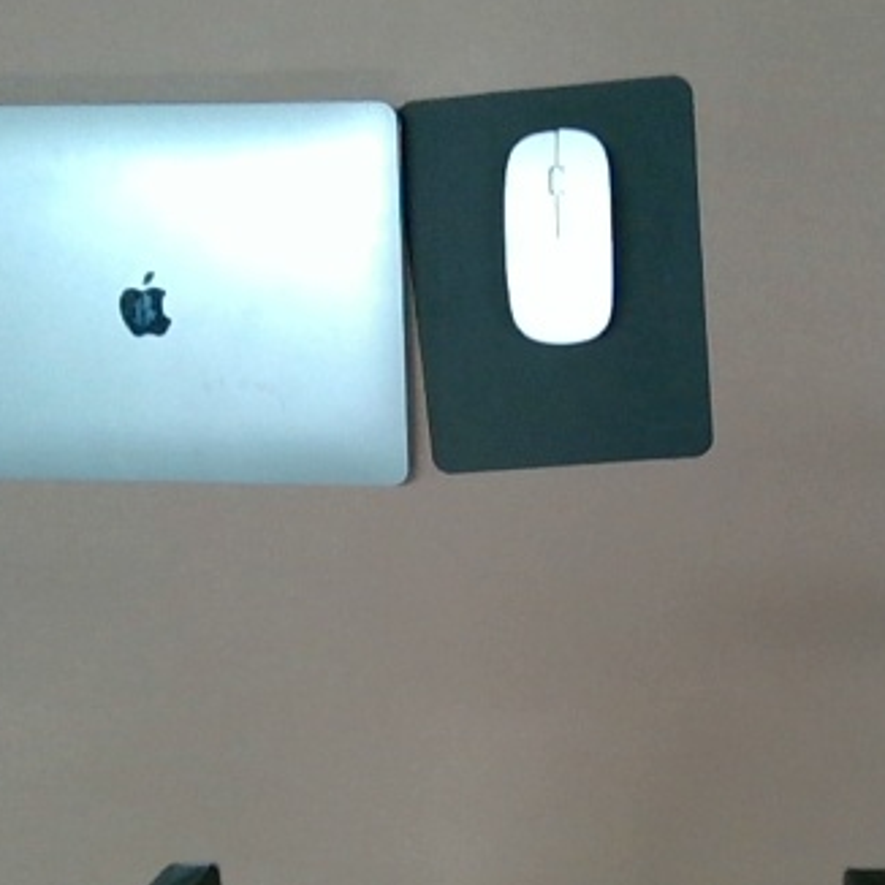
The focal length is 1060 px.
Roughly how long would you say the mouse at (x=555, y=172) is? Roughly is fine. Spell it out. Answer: one hundred fifteen millimetres
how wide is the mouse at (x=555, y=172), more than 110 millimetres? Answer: no
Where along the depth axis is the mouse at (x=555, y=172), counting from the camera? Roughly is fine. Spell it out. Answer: five hundred seventy-four millimetres
